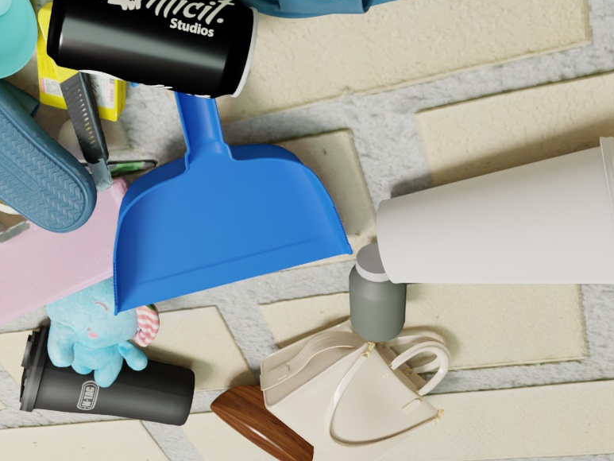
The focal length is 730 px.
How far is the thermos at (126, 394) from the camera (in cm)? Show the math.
Edges: (22, 367), (194, 383)
Actual size parallel to the image plane ≈ 22.1 cm
Size in the image = √((194 − 22)² + (383 − 367)²) = 173 px
Depth = focal length × actual size / size in the image = 730 × 22.1 / 173 = 93.3 cm
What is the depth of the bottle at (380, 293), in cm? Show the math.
Edges: (374, 242), (378, 342)
Actual size parallel to the image plane ≈ 10.7 cm
Size in the image = √((378 − 374)² + (342 − 242)²) = 100 px
Depth = focal length × actual size / size in the image = 730 × 10.7 / 100 = 78.1 cm
